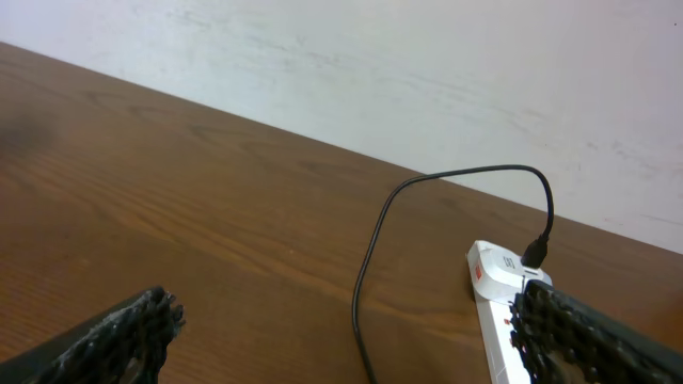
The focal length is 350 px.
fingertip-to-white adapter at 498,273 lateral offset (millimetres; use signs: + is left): -150
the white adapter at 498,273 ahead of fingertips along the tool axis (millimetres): 193
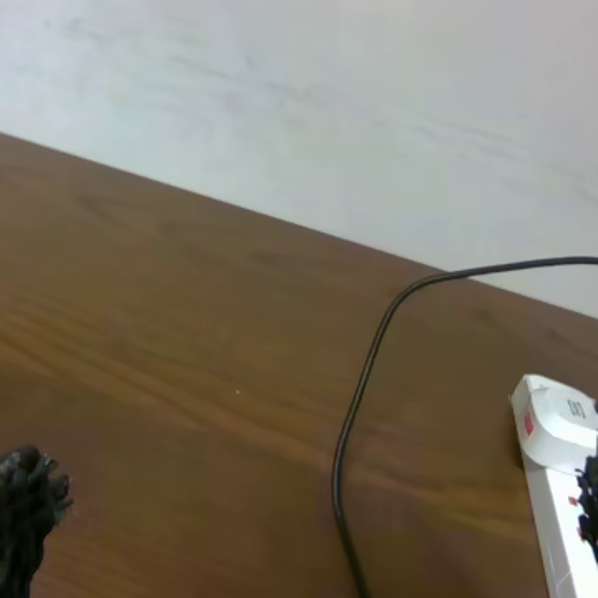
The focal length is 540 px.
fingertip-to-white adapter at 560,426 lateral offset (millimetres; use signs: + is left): -150
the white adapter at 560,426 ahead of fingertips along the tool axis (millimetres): 193
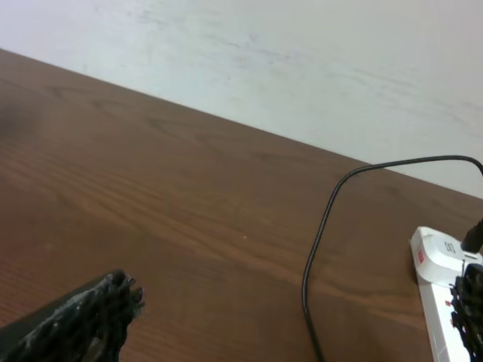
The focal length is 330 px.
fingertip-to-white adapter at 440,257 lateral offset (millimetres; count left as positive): -150
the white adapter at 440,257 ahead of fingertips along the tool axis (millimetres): 193
